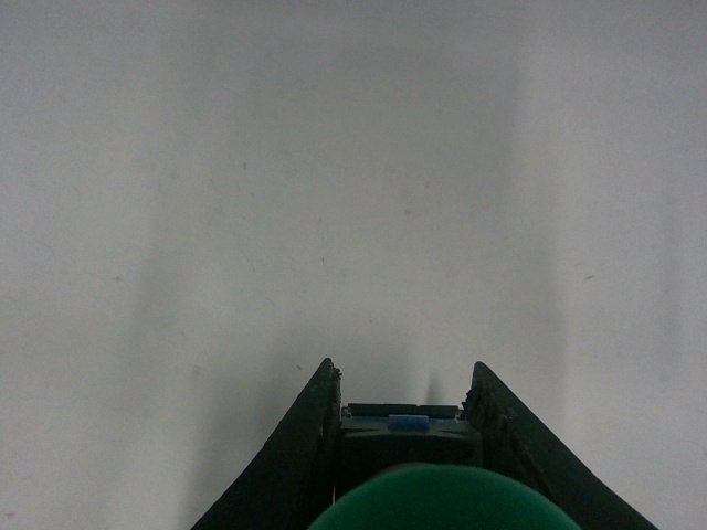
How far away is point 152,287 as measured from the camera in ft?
0.496

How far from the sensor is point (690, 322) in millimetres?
144

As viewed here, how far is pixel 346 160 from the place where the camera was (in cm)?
16.3

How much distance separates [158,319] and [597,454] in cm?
14.6

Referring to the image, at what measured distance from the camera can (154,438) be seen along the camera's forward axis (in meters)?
0.138

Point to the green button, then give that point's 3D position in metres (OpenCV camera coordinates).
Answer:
[431,502], at (0.009, 0.031, 0.059)

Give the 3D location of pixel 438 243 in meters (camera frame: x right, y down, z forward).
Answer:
(0.026, -0.011, 0.153)

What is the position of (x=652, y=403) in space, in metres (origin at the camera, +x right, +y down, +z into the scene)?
(0.091, 0.041, 0.137)

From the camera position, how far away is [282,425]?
0.249 feet

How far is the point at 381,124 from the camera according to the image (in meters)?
0.166

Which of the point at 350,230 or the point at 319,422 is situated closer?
the point at 319,422

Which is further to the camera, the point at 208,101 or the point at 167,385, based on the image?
the point at 208,101

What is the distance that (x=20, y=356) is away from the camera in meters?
0.146

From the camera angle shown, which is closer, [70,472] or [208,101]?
[70,472]

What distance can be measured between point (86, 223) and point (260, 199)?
2.49 inches

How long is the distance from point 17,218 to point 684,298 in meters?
0.235

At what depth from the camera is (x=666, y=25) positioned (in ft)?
0.581

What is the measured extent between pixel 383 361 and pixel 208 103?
0.119 m
